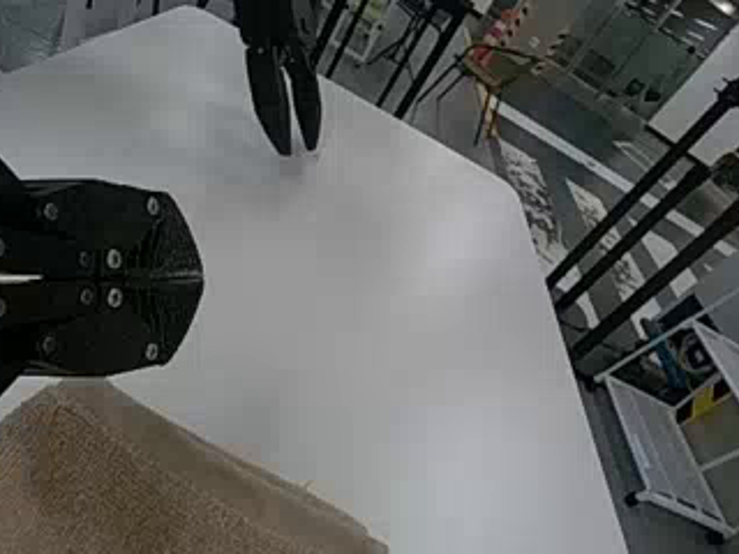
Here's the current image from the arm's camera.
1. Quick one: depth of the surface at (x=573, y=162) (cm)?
516.8cm
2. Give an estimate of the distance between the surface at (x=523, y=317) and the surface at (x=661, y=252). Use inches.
177.2in
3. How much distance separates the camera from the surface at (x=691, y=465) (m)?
1.947m
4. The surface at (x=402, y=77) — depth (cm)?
424.4cm
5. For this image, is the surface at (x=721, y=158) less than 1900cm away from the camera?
yep
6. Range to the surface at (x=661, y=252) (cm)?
435.9cm
